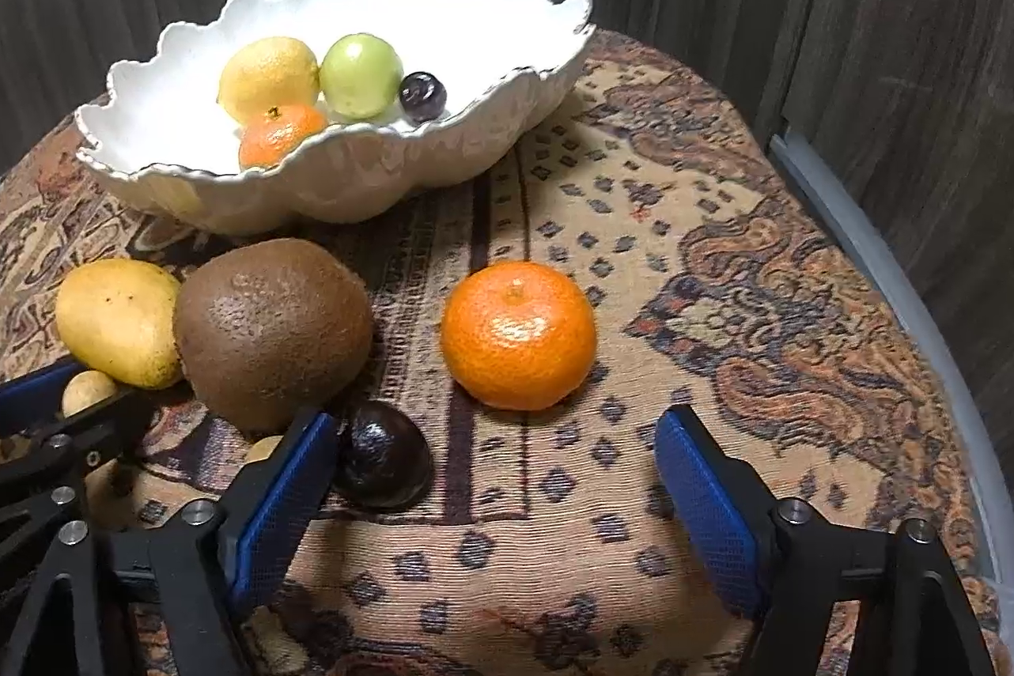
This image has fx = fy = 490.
Q: Moving sideways at a steady speed, the brown kiwi would exit the picture slowest by heading which way, left or right?
A: right
Q: To swap the tangerine seen at (518, 336) and the brown kiwi, which way should someone at the camera slide the brown kiwi, left or right?
A: right
Q: If y counts upward from the bottom of the image, does min(y of the dark plum, y of the tangerine seen at (518, 336)) equal the y of the dark plum?
A: yes
